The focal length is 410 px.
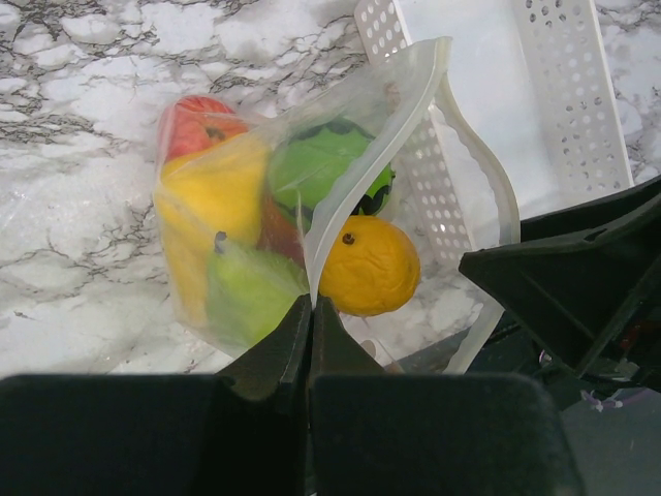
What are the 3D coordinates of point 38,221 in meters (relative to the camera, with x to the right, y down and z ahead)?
(-0.232, -0.025, 0.315)

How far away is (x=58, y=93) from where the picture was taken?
12.32 inches

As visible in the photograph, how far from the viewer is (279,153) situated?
0.248m

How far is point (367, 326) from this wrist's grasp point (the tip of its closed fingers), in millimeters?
275

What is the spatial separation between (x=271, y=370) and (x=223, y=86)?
332 millimetres

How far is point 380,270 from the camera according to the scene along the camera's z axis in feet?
0.686

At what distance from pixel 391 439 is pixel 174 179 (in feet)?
0.763

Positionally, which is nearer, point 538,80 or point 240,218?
point 240,218

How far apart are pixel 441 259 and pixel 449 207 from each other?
7.7 centimetres

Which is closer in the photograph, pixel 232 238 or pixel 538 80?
pixel 232 238

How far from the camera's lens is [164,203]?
237 millimetres

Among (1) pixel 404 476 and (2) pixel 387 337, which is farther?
(2) pixel 387 337

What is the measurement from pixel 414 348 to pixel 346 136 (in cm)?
27.7

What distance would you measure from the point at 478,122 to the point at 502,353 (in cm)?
26.8

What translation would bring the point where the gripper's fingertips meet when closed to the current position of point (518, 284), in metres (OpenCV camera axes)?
(0.099, -0.003, 0.052)

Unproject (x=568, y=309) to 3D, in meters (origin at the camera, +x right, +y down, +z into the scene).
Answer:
(0.107, 0.026, 0.183)

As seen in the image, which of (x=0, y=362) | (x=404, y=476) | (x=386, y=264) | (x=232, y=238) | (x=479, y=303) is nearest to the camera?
(x=404, y=476)

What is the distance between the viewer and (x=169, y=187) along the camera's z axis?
23.4cm

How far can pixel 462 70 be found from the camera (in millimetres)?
429

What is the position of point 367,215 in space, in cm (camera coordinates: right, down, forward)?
(2.0, -2.3, 24.5)

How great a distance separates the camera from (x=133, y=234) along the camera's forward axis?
1.108 ft

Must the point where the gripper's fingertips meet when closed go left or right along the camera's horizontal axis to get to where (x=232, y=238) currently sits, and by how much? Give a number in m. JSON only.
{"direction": "left", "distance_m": 0.052}

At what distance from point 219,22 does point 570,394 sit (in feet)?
1.898

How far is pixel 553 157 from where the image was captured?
0.473 metres

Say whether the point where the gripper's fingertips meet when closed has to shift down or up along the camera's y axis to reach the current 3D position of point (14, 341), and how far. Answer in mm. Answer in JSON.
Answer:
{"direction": "down", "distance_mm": 51}

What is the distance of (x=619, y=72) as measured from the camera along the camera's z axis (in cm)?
50.9

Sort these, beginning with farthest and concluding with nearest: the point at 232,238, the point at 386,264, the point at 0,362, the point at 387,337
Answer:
1. the point at 387,337
2. the point at 0,362
3. the point at 232,238
4. the point at 386,264
